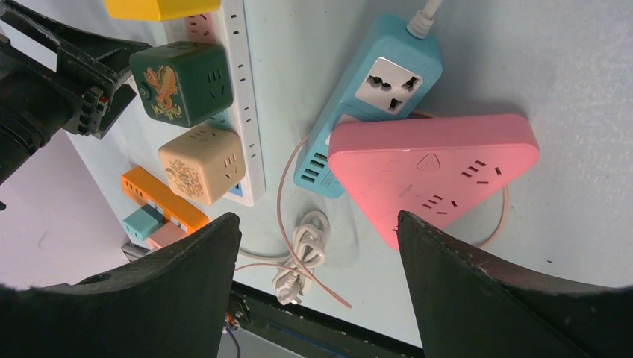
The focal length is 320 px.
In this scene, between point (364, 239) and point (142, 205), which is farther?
point (142, 205)

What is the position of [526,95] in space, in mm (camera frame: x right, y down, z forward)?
(138, -56, 211)

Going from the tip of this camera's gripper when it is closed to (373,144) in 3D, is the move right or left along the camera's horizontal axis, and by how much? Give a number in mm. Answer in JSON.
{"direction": "right", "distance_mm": 37}

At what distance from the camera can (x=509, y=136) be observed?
0.648 feet

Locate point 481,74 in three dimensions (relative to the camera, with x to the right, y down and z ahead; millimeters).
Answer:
(111, -72, 218)

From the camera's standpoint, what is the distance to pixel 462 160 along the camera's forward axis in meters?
0.208

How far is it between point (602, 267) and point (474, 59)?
19.0 centimetres

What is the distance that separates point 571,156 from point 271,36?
0.250 metres

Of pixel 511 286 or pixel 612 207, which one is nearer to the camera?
pixel 511 286

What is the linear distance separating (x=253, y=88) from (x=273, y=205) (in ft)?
0.493

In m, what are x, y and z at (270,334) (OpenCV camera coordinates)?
(-0.092, 0.292, 0.605)

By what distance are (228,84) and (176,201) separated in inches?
11.25

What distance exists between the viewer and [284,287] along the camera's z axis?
17.06 inches

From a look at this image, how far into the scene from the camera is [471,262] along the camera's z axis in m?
0.085

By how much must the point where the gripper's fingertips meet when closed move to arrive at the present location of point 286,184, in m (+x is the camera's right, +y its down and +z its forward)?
(-0.038, -0.012, 0.225)

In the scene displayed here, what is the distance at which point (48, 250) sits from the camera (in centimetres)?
66.6

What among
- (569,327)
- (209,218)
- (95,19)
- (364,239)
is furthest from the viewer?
(209,218)

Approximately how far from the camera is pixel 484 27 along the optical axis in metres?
0.203

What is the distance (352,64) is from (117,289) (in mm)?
202

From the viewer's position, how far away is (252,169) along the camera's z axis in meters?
0.356

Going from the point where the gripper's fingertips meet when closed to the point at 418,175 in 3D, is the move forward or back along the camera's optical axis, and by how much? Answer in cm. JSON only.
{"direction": "forward", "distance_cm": 7.5}

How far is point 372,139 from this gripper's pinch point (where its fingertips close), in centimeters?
9.0

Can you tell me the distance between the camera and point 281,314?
0.549 metres

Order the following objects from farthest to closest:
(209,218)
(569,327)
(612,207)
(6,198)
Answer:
(6,198) > (209,218) > (612,207) > (569,327)

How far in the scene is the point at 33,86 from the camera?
0.285 m

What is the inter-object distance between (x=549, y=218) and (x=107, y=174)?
2.259 ft

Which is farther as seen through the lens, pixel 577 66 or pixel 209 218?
pixel 209 218
